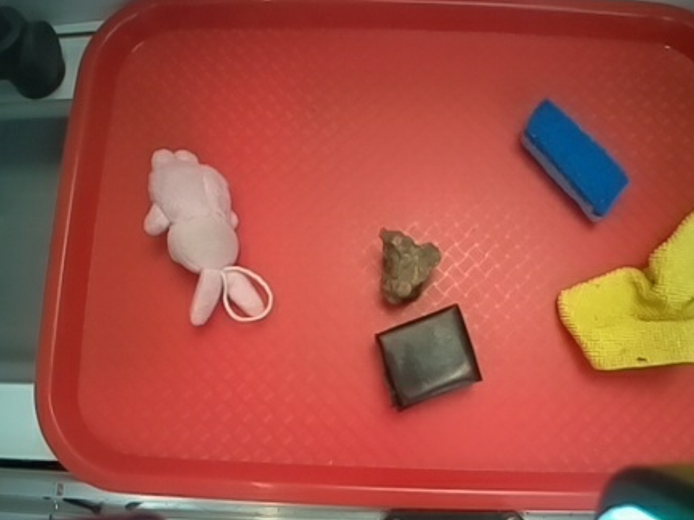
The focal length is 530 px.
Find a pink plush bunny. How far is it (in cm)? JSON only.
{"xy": [197, 230], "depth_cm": 27.0}
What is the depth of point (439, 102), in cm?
31.2
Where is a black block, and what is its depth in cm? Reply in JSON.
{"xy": [428, 356], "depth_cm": 27.3}
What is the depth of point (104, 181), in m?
0.305
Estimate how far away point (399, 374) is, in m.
0.272
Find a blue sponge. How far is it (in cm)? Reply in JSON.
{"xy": [576, 157], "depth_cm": 29.1}
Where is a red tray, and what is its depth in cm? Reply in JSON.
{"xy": [398, 477], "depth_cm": 27.9}
